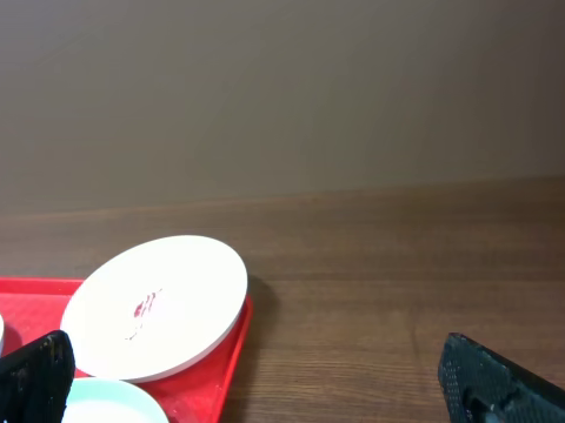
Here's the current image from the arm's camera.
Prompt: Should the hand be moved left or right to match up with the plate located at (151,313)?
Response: left

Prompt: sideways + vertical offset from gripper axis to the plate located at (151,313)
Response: 10.8 cm to the left, then 18.4 cm down

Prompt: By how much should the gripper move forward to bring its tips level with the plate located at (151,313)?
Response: ~23.5 cm

